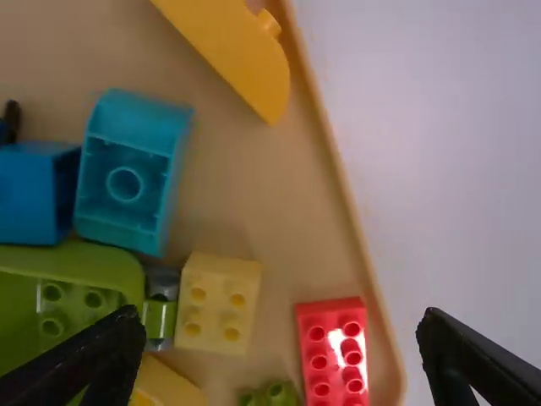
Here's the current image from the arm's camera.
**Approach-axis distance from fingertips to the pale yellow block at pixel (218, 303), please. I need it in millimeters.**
36

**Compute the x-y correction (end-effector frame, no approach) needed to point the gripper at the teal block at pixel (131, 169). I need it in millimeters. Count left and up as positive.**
[54, 32]

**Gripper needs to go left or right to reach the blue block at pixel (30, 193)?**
left

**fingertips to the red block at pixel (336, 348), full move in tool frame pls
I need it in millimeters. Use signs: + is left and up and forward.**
[-28, -59, 42]

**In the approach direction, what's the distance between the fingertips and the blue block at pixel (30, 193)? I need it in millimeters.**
31

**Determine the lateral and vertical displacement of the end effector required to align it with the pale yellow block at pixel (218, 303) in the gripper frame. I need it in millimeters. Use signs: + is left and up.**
[25, -24]

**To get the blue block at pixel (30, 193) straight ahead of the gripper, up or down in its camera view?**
up

